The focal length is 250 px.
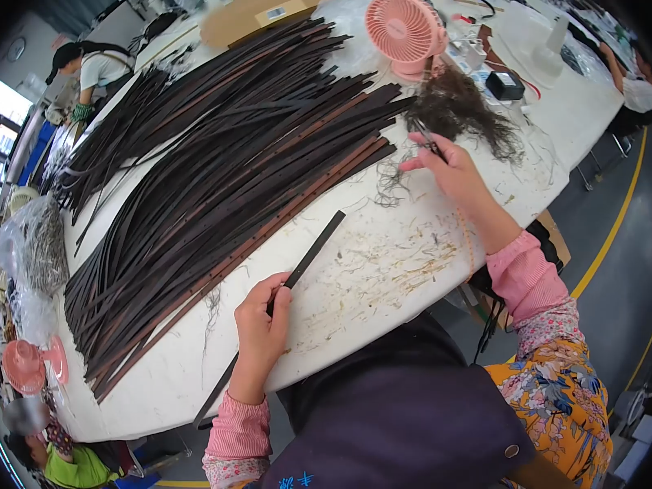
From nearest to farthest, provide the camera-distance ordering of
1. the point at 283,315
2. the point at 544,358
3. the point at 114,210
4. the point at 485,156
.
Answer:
1. the point at 544,358
2. the point at 283,315
3. the point at 485,156
4. the point at 114,210

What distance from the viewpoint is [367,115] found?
384mm

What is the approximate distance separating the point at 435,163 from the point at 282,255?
9.91 inches

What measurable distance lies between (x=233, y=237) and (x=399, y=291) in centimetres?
26.5

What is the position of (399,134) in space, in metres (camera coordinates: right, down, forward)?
(0.125, -0.188, 0.383)

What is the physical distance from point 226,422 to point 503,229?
17.53 inches

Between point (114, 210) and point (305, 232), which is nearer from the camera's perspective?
point (305, 232)

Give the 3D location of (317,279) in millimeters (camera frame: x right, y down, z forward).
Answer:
(-12, 50, 353)

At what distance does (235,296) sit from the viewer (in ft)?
1.205

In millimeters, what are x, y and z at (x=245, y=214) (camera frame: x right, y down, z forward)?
(-127, -48, 381)

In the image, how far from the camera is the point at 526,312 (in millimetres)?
253

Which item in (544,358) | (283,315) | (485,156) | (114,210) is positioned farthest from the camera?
(114,210)

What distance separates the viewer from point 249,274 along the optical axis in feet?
1.215

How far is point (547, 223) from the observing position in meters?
0.536

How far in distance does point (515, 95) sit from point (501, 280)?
38.1cm

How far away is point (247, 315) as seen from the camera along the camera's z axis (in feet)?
0.920

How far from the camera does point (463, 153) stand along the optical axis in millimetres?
275

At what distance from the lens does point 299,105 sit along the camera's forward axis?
15.91 inches

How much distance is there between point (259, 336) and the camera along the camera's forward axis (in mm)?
278

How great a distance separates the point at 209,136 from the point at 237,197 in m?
0.146

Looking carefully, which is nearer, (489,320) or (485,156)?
(485,156)

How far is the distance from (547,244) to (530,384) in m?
0.556

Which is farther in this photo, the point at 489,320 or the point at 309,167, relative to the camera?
the point at 489,320
